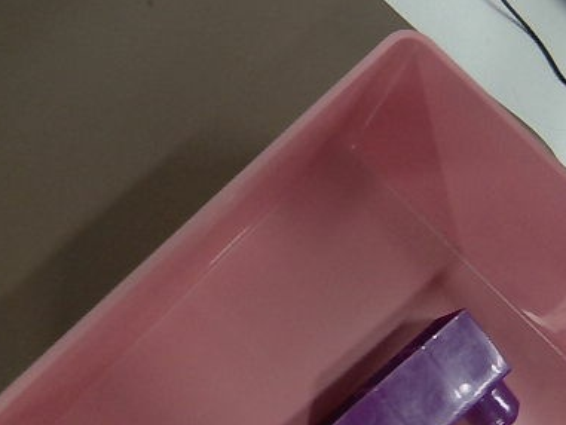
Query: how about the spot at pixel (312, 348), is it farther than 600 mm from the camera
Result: no
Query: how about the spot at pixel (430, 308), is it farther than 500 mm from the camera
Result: no
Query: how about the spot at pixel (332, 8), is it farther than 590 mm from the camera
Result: no
